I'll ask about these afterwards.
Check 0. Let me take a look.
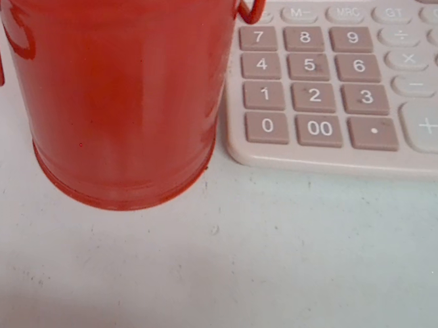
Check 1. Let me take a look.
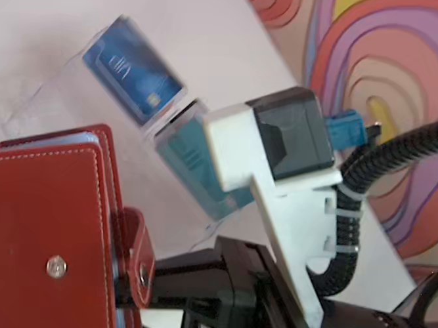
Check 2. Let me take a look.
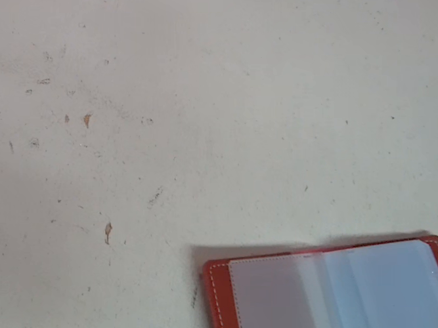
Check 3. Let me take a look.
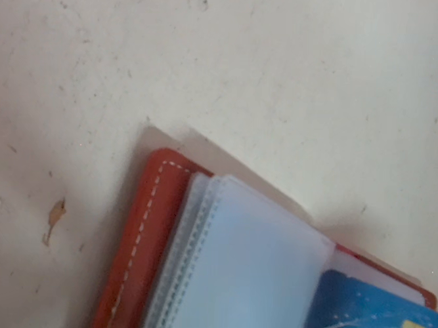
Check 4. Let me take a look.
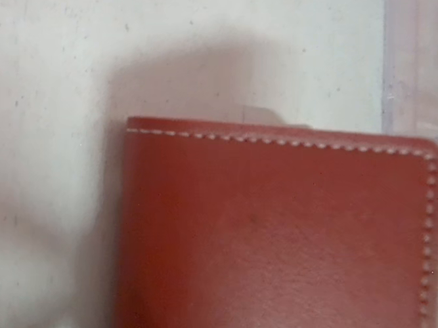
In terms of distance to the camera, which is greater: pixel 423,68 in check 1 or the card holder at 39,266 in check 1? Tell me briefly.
Probably pixel 423,68 in check 1.
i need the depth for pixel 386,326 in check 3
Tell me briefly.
I'd say 155 millimeters.
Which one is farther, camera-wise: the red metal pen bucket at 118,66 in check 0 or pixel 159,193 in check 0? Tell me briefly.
Pixel 159,193 in check 0 is the more distant one.
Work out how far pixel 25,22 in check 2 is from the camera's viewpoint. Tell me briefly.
Maybe 254 millimeters.
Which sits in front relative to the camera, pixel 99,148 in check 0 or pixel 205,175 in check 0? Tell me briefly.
The nearer one is pixel 99,148 in check 0.
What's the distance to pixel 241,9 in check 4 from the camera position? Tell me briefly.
It's roughly 141 millimeters from the lens.
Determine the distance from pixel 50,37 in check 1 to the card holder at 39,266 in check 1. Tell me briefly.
Approximately 353 millimeters.
